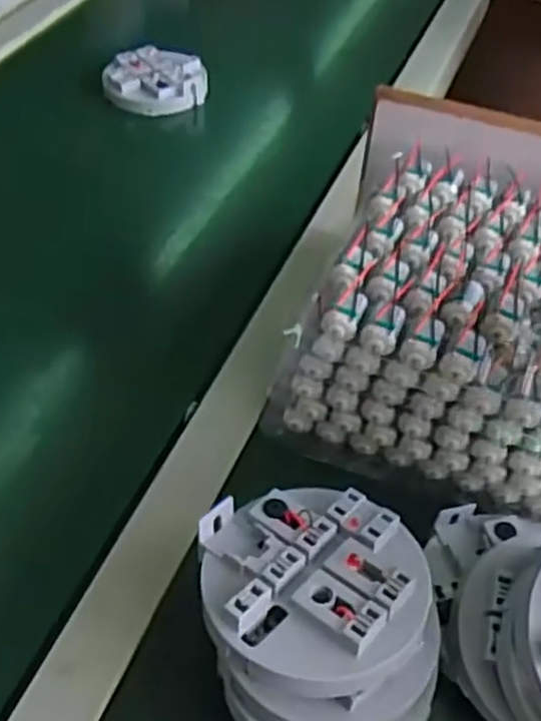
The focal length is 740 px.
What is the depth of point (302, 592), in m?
0.325
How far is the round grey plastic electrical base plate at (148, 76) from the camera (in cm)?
74.9
